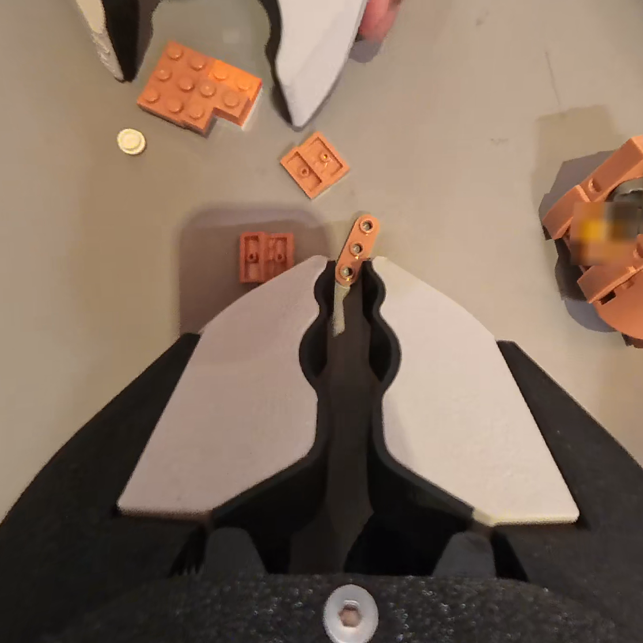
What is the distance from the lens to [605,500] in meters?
0.07

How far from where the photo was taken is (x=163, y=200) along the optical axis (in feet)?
0.49

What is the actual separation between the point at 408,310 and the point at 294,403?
0.04 metres

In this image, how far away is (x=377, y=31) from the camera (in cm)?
13.5

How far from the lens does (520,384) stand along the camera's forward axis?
8.5 cm

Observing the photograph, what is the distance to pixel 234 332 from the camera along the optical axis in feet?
0.32

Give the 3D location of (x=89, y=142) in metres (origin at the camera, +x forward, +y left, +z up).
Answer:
(0.151, 0.075, 0.059)

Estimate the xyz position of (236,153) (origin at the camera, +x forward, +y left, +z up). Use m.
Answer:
(0.151, 0.028, 0.056)

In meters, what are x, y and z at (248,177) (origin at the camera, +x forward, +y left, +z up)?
(0.151, 0.024, 0.048)

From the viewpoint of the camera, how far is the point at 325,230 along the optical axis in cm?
15.0

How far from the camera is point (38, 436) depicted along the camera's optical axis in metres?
0.15

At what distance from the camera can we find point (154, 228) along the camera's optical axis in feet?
0.49

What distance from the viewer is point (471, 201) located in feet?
0.49
